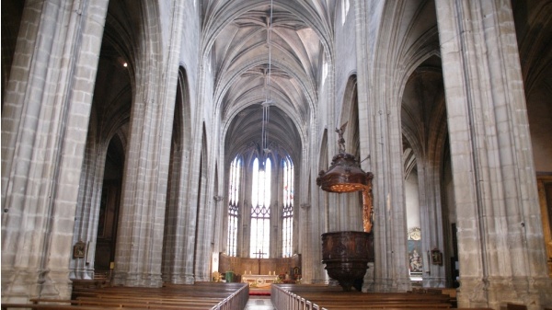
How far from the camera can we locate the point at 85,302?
5.69m

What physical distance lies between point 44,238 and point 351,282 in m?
8.85

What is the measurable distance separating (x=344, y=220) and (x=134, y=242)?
8.60 meters

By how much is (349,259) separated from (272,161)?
30970 mm

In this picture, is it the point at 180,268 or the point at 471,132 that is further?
the point at 180,268

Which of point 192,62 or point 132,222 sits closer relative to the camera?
point 132,222

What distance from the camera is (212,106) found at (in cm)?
2595

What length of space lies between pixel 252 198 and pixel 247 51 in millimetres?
18214

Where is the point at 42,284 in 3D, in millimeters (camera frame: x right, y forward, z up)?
(-3295, 6375, -1833)

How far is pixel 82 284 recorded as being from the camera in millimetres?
11625

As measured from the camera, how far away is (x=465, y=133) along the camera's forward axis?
7062 millimetres

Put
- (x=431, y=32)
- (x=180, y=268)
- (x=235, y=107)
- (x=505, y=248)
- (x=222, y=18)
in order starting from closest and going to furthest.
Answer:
(x=505, y=248)
(x=431, y=32)
(x=180, y=268)
(x=222, y=18)
(x=235, y=107)

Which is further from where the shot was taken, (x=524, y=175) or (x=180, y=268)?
(x=180, y=268)

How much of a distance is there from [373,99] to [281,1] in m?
11.0

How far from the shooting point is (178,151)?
18.1 meters

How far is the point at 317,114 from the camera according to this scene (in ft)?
88.9

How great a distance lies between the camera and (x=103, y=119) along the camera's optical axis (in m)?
20.6

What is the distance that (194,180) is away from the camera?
1862cm

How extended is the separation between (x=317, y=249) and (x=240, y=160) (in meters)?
17.6

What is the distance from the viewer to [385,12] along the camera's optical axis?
12992mm

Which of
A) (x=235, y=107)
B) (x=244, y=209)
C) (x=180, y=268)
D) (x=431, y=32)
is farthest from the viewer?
(x=244, y=209)

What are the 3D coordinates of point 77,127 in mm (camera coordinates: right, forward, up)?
(-3148, 7164, 438)

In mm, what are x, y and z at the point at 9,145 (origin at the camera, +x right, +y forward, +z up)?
(-3818, 6469, 132)
